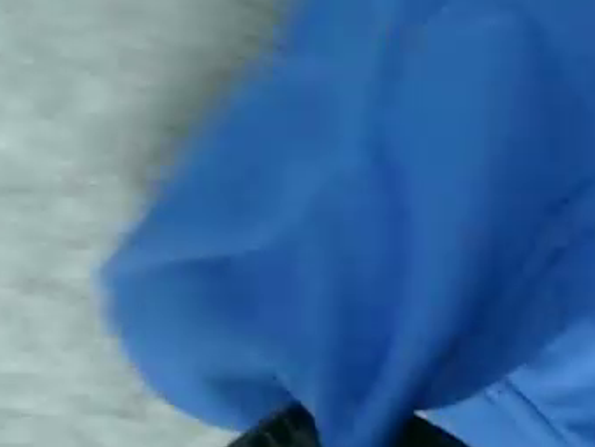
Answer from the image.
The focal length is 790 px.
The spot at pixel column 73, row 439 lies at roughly 26.7 centimeters from the camera.
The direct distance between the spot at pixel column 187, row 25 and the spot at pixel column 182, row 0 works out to 0.6 centimeters.
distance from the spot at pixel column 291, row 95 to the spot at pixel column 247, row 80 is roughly 3.1 centimeters
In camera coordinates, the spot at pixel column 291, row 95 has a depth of 19.4 centimeters.
